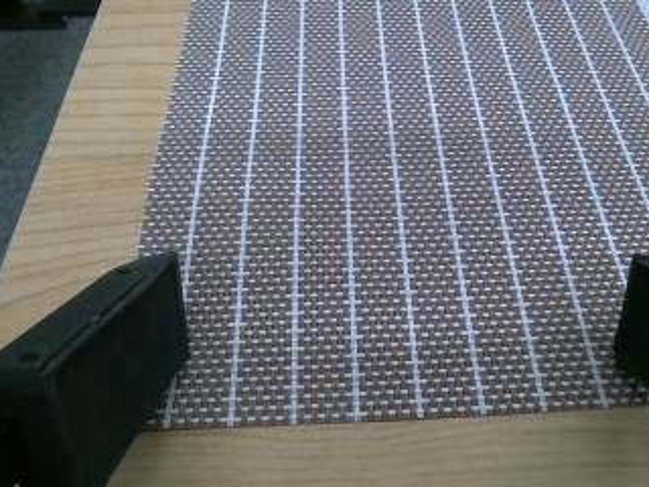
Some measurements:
How far away from the viewer does the striped mat seen at (x=439, y=183) sit?

113 mm

How far away from the viewer does the point at (x=183, y=47) sit?

144 mm

How far away from the viewer does the point at (x=643, y=252) sit?

100 mm

How far away from the viewer does the point at (x=246, y=291) sit?

104 mm

How far away from the viewer does the point at (x=605, y=57) sit?

130 mm

How far away from the viewer does the point at (x=84, y=226) sit?

117 mm

